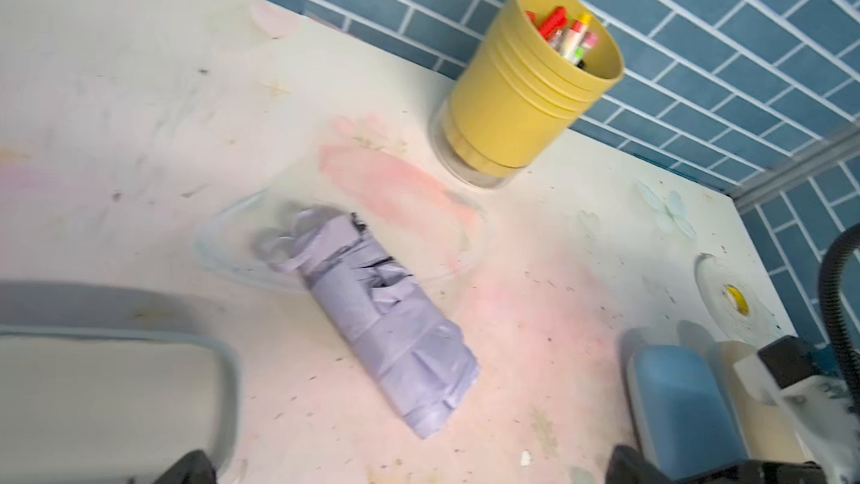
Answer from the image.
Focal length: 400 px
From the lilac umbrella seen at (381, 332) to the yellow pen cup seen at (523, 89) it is 218 mm.
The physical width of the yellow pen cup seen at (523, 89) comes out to 104 mm.
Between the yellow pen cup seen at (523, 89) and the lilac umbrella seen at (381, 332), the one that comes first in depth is the lilac umbrella.
